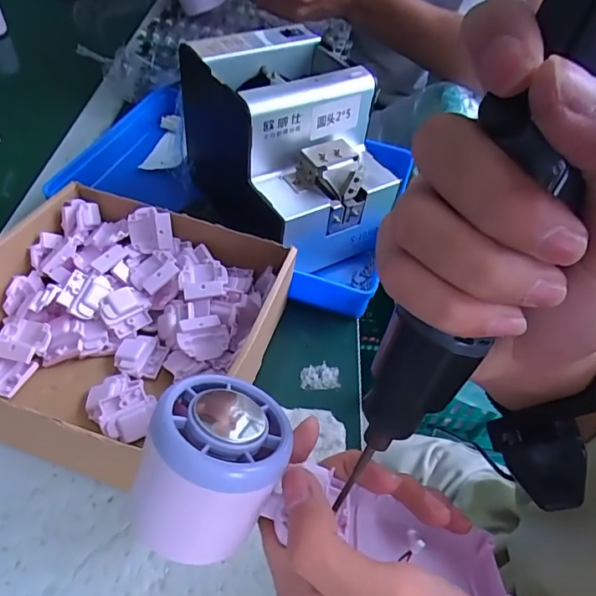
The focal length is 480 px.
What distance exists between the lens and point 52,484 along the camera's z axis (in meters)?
0.308

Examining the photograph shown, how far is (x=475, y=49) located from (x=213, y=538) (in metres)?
0.714

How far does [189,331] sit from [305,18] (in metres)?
0.449

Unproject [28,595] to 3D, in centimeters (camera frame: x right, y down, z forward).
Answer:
(-15.0, 16.6, 26.9)

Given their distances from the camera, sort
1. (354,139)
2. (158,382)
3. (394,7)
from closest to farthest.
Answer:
(158,382)
(354,139)
(394,7)

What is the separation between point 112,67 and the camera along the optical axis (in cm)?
68.8

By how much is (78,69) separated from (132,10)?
0.367m

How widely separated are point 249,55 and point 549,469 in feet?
1.270

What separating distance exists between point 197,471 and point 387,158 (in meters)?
0.476

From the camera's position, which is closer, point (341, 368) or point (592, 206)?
point (592, 206)

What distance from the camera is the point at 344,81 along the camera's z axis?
404mm

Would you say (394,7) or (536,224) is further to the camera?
(394,7)

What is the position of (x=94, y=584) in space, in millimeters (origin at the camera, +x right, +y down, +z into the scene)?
(-116, 163, 273)

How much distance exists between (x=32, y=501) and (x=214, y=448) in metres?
0.198

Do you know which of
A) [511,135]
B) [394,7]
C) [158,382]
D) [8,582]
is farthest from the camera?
[394,7]

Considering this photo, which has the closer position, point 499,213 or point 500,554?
point 499,213

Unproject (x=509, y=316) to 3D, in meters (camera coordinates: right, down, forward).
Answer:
(0.062, 0.005, 0.140)

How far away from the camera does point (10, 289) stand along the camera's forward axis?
1.199 feet

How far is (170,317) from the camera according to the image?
0.381 meters

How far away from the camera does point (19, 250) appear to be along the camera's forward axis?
0.371 m

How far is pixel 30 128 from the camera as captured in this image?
61.2 centimetres

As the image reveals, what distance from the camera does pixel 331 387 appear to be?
0.384 metres

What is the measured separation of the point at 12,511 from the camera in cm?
29.6
